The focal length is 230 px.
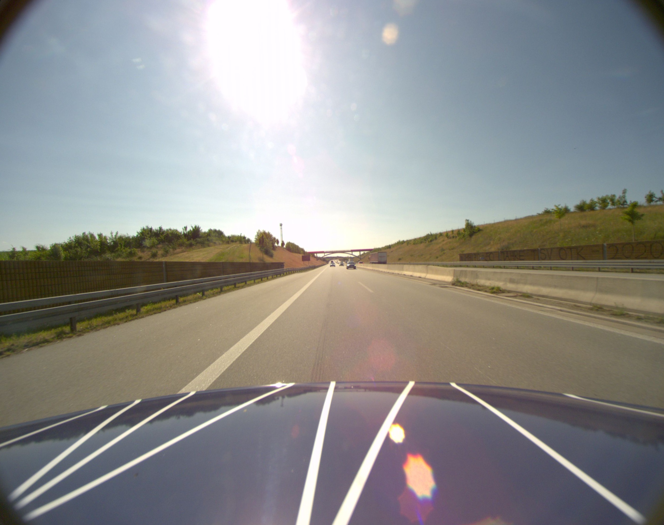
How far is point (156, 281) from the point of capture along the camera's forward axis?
10748 millimetres

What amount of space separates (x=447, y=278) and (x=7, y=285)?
17678 millimetres

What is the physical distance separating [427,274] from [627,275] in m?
11.8

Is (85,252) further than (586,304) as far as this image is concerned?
Yes

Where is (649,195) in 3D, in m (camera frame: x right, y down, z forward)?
(45.71, -10.08, 33.77)

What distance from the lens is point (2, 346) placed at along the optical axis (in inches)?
211

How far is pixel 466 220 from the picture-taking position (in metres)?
61.5

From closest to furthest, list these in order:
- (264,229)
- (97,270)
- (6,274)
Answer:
(6,274) < (97,270) < (264,229)

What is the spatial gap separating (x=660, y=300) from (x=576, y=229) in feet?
116

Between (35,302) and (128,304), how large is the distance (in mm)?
1966

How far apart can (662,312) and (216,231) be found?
88.4 meters

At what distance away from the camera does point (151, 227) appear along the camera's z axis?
6045 centimetres

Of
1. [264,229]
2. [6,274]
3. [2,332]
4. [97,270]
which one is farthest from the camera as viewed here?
[264,229]

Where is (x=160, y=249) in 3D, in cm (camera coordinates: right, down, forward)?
(-3875, -355, 5226)

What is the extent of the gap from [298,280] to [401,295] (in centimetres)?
1307

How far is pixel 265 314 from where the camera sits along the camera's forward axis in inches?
304

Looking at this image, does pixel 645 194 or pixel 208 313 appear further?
pixel 645 194

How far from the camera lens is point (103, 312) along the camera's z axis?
6458mm

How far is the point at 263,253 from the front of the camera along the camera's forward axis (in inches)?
1939

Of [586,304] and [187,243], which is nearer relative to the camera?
[586,304]

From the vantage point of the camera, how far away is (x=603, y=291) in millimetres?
6259

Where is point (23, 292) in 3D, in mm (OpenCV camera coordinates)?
(-8197, 721, 6169)

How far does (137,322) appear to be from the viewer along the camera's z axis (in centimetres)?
715
